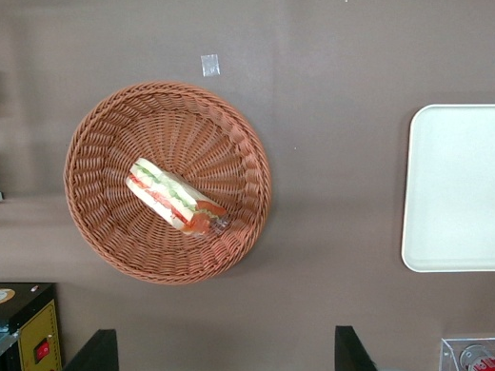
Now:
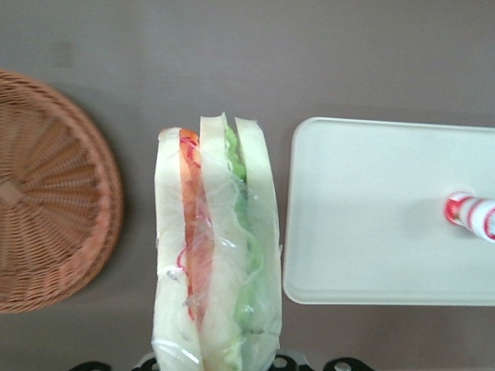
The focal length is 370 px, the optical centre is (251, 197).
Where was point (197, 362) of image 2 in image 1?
moved
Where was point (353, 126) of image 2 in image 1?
[463, 111]
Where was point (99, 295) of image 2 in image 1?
[241, 270]
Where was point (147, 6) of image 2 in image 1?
[281, 18]
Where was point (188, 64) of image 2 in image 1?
[317, 65]
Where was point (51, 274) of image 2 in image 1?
[206, 252]
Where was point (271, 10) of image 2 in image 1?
[388, 13]
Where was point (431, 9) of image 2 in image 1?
out of view
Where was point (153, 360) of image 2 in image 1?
on the gripper
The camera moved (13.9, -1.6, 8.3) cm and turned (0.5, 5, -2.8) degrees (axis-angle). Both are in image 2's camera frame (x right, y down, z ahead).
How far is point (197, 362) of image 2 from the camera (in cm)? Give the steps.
Match in image 1: it moved, so can't triangulate
Depth ≈ 10.7 cm
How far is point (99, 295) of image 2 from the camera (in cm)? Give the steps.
Match in image 1: (241, 270)
Lens distortion: small
Without the rotation = (241, 270) rotated by (-0.5, -5, 2.8) degrees = (205, 272)
Parallax in x = 205 - 99 = 106 px
Pixels from centre = 205 - 251 = -46 px
Depth = (focal length × move right - pixels from centre × move ahead) / parallax = (370 × 13.9 - (-46) × 8.3) / 106 = (5143 - (-381.8)) / 106 = 5524.8 / 106 = 52.1 cm
